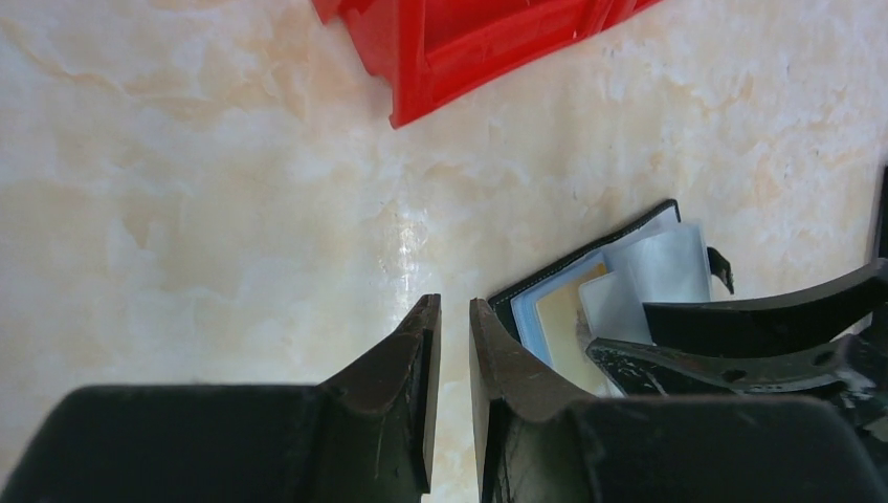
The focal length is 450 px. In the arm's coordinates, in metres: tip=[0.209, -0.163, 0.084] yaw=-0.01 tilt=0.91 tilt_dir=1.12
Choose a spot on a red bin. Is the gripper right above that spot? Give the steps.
Red bin: at (439, 46)
Going straight down, the gripper lands at: (377, 283)
Error right in the picture ≈ 0.008 m
Error up in the picture ≈ 0.094 m
Picture right, in the arm's axes = (cos(yaw), sin(yaw)) = (cos(-0.01), sin(-0.01)) = (1.000, -0.010)
Picture up, in the arm's axes = (-sin(yaw), cos(yaw)) = (0.010, 1.000)
Move = error right * picture right + error up * picture up = 0.008 * (1.000, -0.010) + 0.094 * (0.010, 1.000) = (0.009, 0.094) m
Target = tip + move = (0.209, -0.163) + (0.009, 0.094) = (0.218, -0.069) m
Length of the move = sqrt(0.009^2 + 0.094^2) = 0.094 m
Lined up (within 0.02 m)? 0.094 >= 0.02, so no
